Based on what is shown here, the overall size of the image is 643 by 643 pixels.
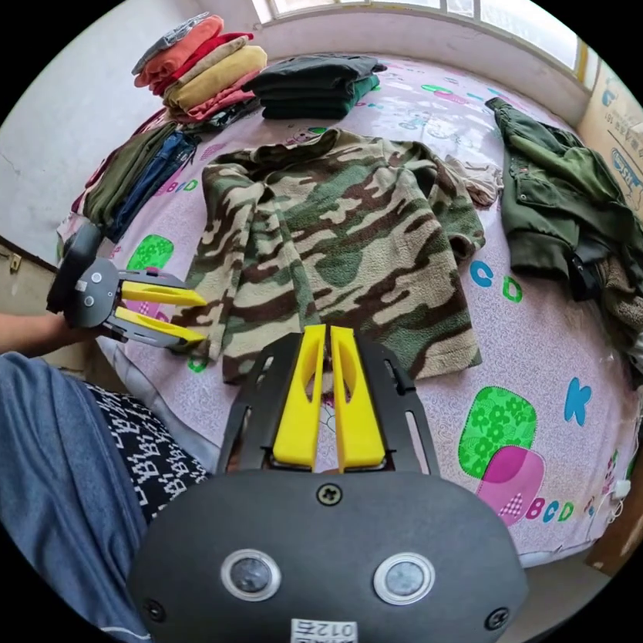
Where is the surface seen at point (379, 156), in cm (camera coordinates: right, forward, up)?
(12.3, 37.6, 35.6)

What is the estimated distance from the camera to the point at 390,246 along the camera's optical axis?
32.7cm

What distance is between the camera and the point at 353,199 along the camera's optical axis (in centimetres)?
36.4

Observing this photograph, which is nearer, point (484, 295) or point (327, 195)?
point (484, 295)

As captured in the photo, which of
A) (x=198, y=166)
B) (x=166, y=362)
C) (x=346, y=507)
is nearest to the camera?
(x=346, y=507)

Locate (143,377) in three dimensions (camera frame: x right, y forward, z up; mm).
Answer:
(-357, 339, -110)

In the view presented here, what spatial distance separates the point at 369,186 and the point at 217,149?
1.891 ft

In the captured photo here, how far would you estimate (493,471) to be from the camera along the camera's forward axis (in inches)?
8.65

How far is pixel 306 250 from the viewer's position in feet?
1.14

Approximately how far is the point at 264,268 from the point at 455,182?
15.88 inches

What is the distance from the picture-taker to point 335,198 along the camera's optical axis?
0.37 meters

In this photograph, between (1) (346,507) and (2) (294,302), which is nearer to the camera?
(1) (346,507)

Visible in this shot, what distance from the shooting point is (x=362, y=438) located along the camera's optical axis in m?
0.06

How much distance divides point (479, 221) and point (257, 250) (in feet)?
1.34

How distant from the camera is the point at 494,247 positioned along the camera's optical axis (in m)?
0.32

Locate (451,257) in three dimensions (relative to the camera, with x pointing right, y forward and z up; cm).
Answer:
(18.7, 27.1, 9.3)

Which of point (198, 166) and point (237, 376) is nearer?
point (237, 376)

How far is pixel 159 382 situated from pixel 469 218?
65.5cm

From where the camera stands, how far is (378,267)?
0.32 m

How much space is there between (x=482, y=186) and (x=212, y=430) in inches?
27.73

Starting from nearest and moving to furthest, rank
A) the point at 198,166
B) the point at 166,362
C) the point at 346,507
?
the point at 346,507
the point at 166,362
the point at 198,166

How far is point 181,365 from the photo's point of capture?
1.093 feet

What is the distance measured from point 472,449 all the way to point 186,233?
2.301 feet
